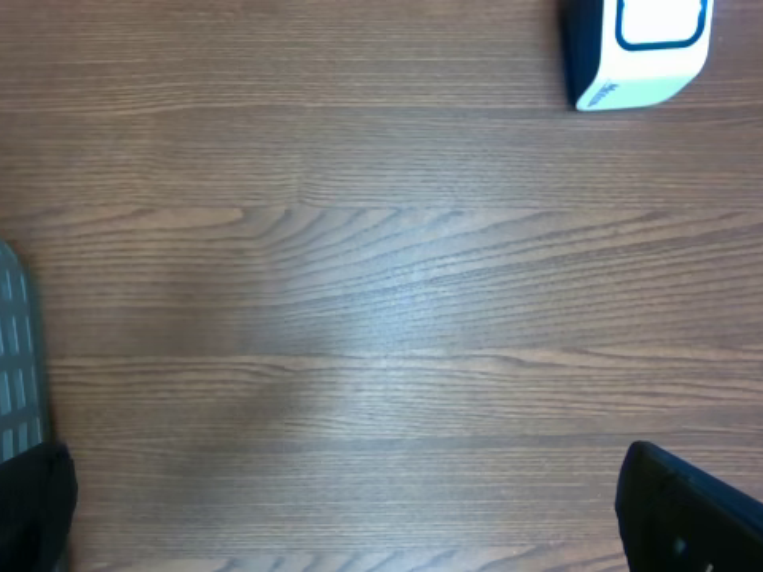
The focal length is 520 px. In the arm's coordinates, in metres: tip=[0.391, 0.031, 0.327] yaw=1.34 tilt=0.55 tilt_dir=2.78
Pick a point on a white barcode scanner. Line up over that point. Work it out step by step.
White barcode scanner: at (638, 40)
Where the gripper would land: (305, 365)
Gap right in the image ≈ 0.251 m
Gap up in the image ≈ 0.253 m
Image right, in the arm's axes = (cos(yaw), sin(yaw)) = (cos(1.34), sin(1.34)) = (0.229, 0.973)
Image up, in the arm's axes = (-sin(yaw), cos(yaw)) = (-0.973, 0.229)
Move = gap right × image right + gap up × image up = 0.251 × (0.229, 0.973) + 0.253 × (-0.973, 0.229) = (-0.189, 0.302) m
Target = tip + move = (0.391, 0.031) + (-0.189, 0.302) = (0.202, 0.333) m
Length of the move = √((-0.189)² + 0.302²) = 0.356 m
Already lined up (within 0.02 m)? 0.356 ≥ 0.02, so no
